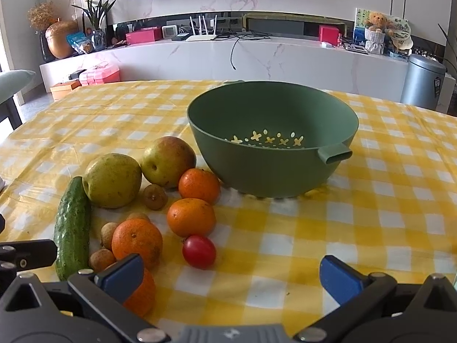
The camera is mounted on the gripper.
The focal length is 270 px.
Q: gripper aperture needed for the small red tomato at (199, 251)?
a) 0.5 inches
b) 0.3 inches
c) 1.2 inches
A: c)
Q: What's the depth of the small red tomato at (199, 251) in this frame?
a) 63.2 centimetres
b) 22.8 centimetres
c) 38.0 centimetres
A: b)
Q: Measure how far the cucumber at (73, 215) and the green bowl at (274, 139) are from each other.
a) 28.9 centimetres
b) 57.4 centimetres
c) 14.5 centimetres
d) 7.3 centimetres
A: a)
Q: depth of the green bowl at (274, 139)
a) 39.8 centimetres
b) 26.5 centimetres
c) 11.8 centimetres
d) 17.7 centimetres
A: a)
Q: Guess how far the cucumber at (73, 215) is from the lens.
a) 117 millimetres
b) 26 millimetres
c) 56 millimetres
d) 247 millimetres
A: d)
